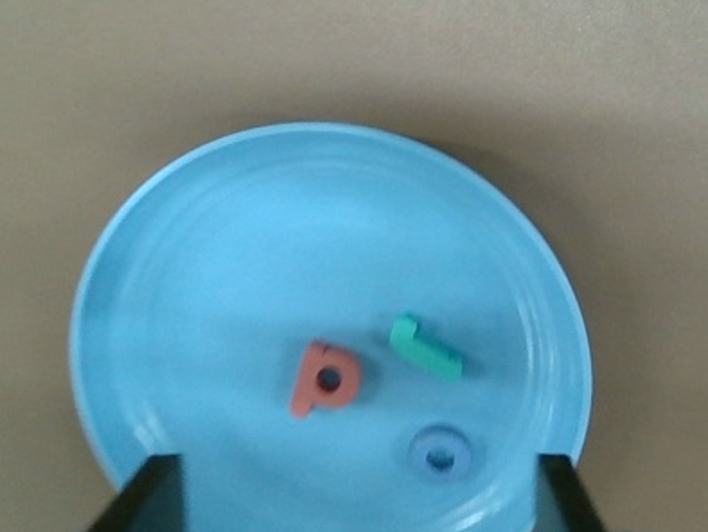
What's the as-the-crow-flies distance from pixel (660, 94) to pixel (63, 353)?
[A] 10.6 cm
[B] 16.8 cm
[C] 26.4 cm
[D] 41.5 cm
C
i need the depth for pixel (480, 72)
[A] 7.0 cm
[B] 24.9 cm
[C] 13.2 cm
B
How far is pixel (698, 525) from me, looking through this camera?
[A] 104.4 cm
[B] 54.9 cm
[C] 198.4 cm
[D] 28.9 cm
D
